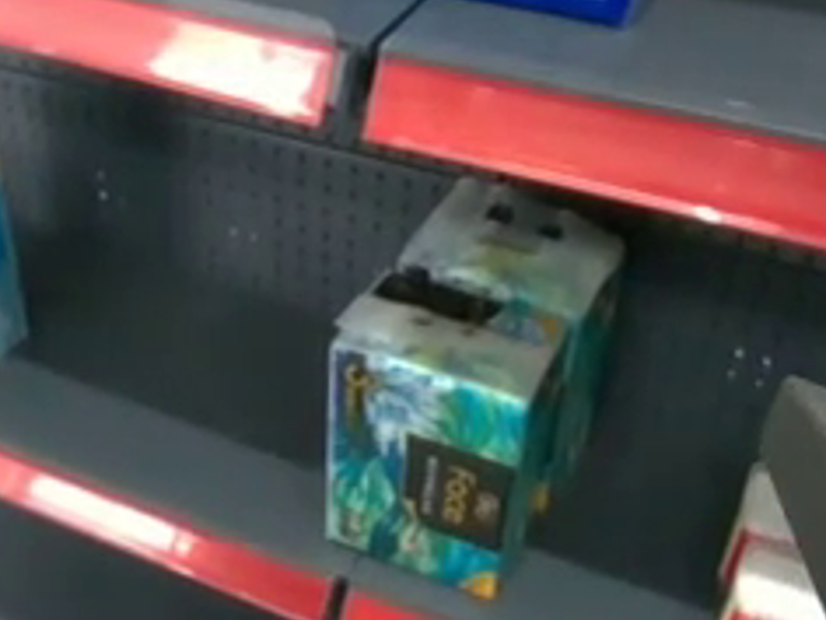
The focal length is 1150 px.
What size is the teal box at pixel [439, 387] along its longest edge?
Around 19.1 cm.
